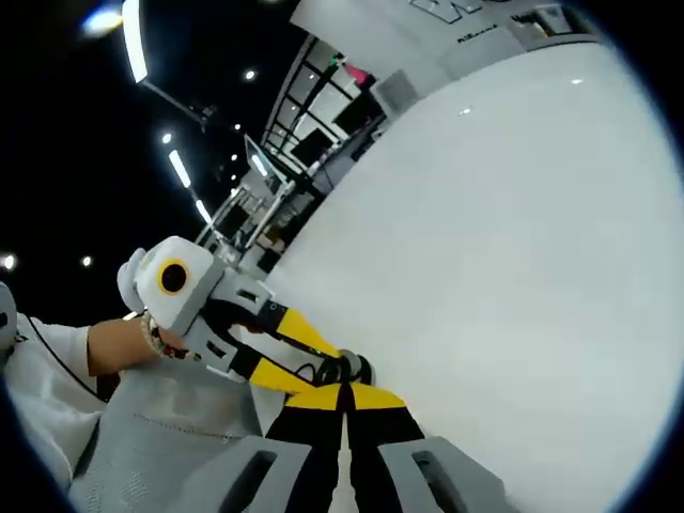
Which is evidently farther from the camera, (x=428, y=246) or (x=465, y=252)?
(x=428, y=246)

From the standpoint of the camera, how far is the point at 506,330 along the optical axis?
8.9cm

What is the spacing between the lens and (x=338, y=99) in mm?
2661

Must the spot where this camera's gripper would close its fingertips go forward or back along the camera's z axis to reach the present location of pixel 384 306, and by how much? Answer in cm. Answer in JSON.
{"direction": "forward", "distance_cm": 5.0}

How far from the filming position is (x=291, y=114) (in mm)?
3276

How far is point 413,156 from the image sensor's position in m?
0.348

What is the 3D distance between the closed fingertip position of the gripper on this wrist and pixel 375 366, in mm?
23

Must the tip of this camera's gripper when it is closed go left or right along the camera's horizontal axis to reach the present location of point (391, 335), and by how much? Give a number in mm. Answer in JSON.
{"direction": "right", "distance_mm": 28}

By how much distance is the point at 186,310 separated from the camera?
147 millimetres

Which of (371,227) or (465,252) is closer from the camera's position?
(465,252)

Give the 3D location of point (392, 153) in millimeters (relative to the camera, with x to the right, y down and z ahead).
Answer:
(110, -273, 463)

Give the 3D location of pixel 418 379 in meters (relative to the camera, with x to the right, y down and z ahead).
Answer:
(0.041, 0.061, 0.111)

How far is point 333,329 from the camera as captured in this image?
0.678 feet

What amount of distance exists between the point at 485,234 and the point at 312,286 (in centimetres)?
23.3

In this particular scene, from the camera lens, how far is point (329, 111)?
2.924 metres

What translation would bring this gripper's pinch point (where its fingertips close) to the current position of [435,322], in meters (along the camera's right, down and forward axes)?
(0.051, -0.031, 0.003)

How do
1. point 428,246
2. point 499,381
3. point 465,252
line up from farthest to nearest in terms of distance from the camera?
point 428,246, point 465,252, point 499,381

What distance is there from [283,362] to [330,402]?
0.178 metres

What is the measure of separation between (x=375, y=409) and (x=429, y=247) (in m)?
0.138

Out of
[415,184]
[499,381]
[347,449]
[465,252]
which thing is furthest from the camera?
[415,184]

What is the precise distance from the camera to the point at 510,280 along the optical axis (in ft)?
0.336

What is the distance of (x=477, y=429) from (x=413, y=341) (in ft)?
0.230

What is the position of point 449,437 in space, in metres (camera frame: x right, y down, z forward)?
(0.048, 0.077, 0.076)

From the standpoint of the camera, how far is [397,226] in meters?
0.240

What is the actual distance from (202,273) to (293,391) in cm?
11.4

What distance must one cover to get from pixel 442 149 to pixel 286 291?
34.6cm

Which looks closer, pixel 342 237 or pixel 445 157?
pixel 445 157
